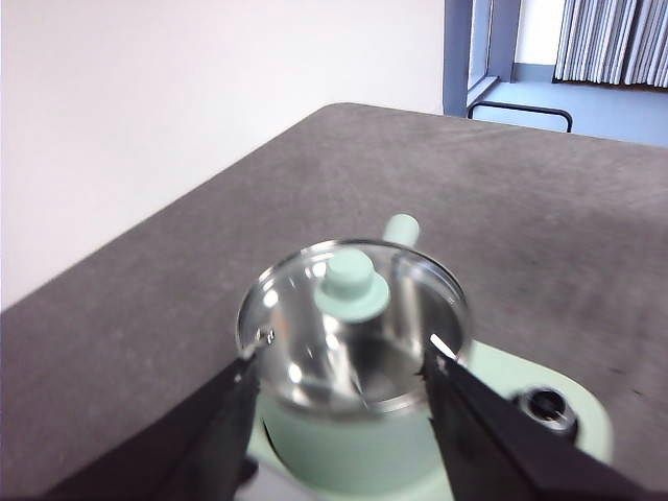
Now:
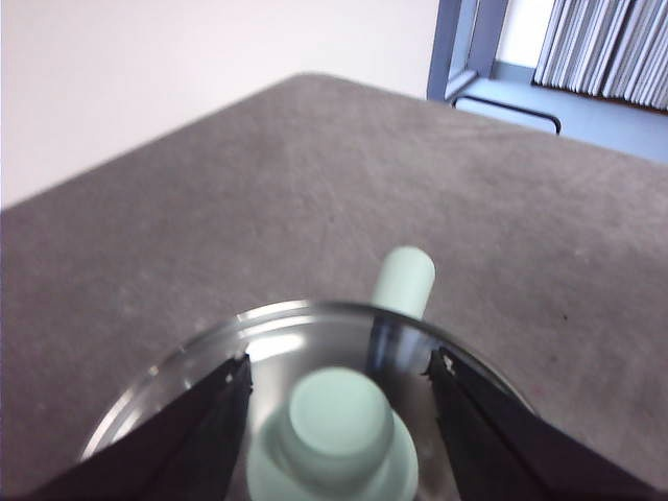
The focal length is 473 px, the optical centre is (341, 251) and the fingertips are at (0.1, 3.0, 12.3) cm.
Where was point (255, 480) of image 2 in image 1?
[318, 301]
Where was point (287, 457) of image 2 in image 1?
[331, 286]
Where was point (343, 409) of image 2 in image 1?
[352, 263]
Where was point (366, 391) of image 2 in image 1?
[362, 257]
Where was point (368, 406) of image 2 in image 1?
[364, 262]
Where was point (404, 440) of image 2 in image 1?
[383, 281]
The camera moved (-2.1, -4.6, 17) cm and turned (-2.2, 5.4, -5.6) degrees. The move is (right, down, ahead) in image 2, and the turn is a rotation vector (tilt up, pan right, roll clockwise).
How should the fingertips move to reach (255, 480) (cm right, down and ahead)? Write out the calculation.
Same point in image 1: (318, 301)
Lens distortion: small
With the camera's turn undone = (318, 301) rotated by (2.2, -5.4, 5.6) degrees = (269, 278)
Disparity in y = 278 - 480 = -202 px
Pixels from centre = 278 - 251 = 27 px
Depth = (focal length × move down - pixels from centre × move ahead) / disparity = (473 × (-4.6) - 27 × 17) / (-202) = (-2175.8 - 459) / (-202) = -2634.8 / (-202) = 13.0 cm
Right of the camera = (x - centre x) × depth / focal length = (255 - 341) × 13.0 / 473 = -2.4 cm
Down from the camera = (y - centre y) × depth / focal length = (480 - 251) × 13.0 / 473 = 6.3 cm
Offset = (right, down, depth) - fingertips = (-2.4, 6.3, 13.0) - (0.1, 3.0, 12.3) = (-2.5, 3.3, 0.7) cm
Would closing now pinch that exact spot? no
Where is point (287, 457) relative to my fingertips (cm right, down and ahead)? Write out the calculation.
Same point in image 1: (331, 286)
Lens distortion: small
With the camera's turn undone = (331, 286) rotated by (2.2, -5.4, 5.6) degrees = (284, 265)
Disparity in y = 265 - 457 = -192 px
Pixels from centre = 265 - 251 = 14 px
Depth = (focal length × move down - pixels from centre × move ahead) / disparity = (473 × (-4.6) - 14 × 17) / (-192) = (-2175.8 - 238) / (-192) = -2413.8 / (-192) = 12.6 cm
Right of the camera = (x - centre x) × depth / focal length = (287 - 341) × 12.6 / 473 = -1.4 cm
Down from the camera = (y - centre y) × depth / focal length = (457 - 251) × 12.6 / 473 = 5.5 cm
Offset = (right, down, depth) - fingertips = (-1.4, 5.5, 12.6) - (0.1, 3.0, 12.3) = (-1.5, 2.5, 0.3) cm
Would closing now pinch that exact spot? no
